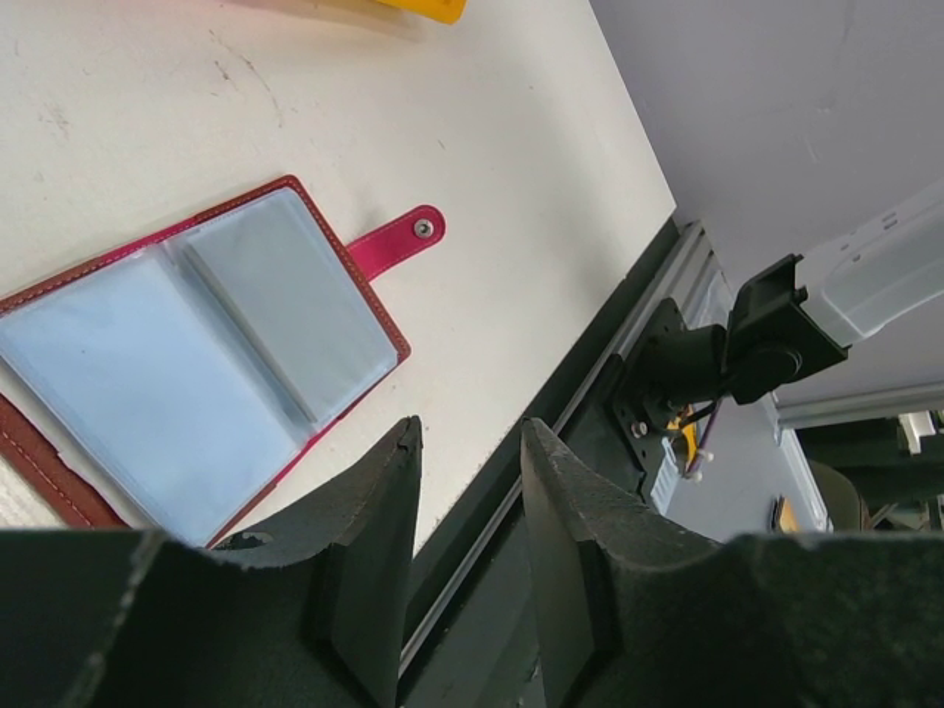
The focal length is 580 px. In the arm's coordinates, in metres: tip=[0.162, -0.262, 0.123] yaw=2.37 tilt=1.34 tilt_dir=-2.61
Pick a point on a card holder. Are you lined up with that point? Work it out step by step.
Card holder: pixel (192, 357)
Spot straight below the gripper: (258, 471)
Error right in the image ≈ -0.031 m
Error up in the image ≈ 0.038 m
Image right, in the arm's axes = (cos(yaw), sin(yaw)) = (cos(2.37), sin(2.37)) = (-0.717, 0.697)
Image up, in the arm's axes = (-sin(yaw), cos(yaw)) = (-0.697, -0.717)
Move = error right × image right + error up × image up = -0.031 × (-0.717, 0.697) + 0.038 × (-0.697, -0.717) = (-0.004, -0.049) m
Goal = tip + move = (0.162, -0.262) + (-0.004, -0.049) = (0.158, -0.311) m
Distance to move = √((-0.004)² + (-0.049)²) = 0.049 m
Lined up (within 0.02 m)? 0.049 ≥ 0.02, so no
